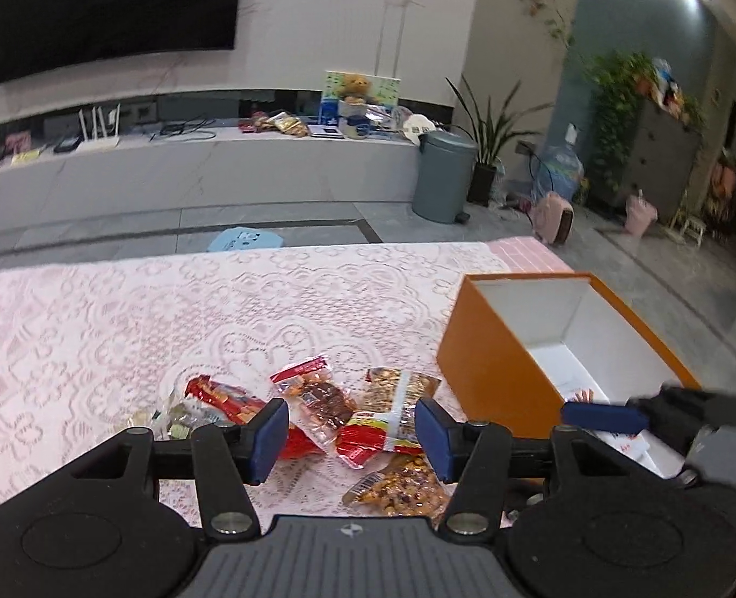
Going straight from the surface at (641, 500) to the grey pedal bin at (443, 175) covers 178cm.
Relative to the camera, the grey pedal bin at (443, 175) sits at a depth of 171cm.
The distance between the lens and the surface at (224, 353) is 42cm.
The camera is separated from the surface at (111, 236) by 137cm.
